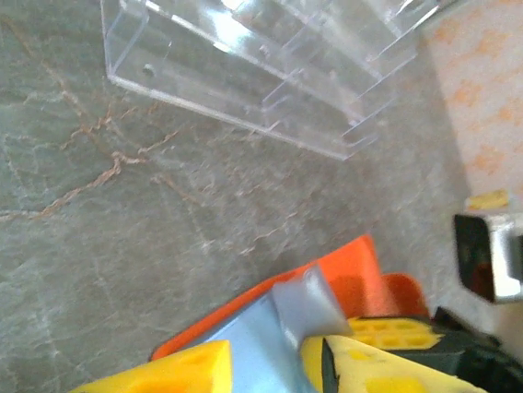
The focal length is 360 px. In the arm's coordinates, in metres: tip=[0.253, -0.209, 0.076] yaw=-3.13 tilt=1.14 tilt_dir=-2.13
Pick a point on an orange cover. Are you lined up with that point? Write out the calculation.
Orange cover: at (363, 299)
Going straight down, the gripper lands at: (142, 364)
Gap right in the image ≈ 0.149 m
Gap up in the image ≈ 0.046 m
Image right, in the arm's axes = (cos(yaw), sin(yaw)) = (cos(-3.13), sin(-3.13)) = (-1.000, -0.012)
Image up, in the arm's axes = (-sin(yaw), cos(yaw)) = (0.012, -1.000)
Move = gap right · image right + gap up · image up = 0.149 · (-1.000, -0.012) + 0.046 · (0.012, -1.000) = (-0.148, -0.048) m
Goal = tip + move = (0.253, -0.209) + (-0.148, -0.048) = (0.105, -0.257) m
Distance to move = √((-0.148)² + (-0.048)²) = 0.156 m
Lined up (within 0.02 m)? 0.156 ≥ 0.02, so no
